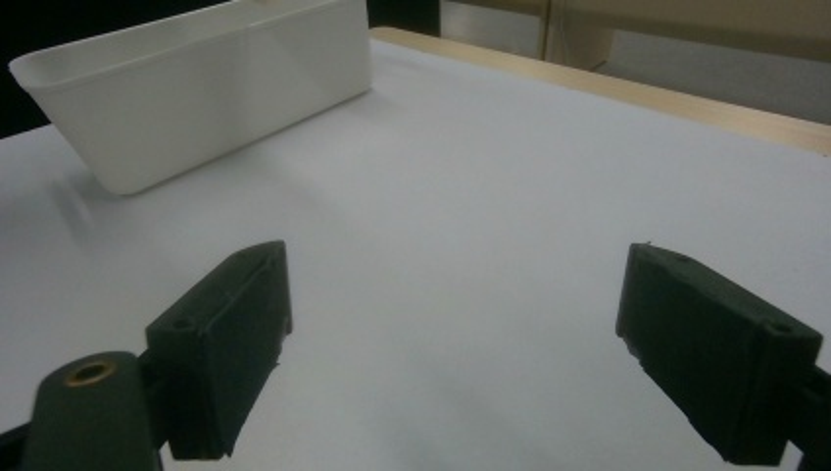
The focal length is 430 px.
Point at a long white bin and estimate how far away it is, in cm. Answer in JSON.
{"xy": [163, 93], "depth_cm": 31.6}
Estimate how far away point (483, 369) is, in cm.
20.4
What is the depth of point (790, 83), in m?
1.84
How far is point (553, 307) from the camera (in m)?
0.23
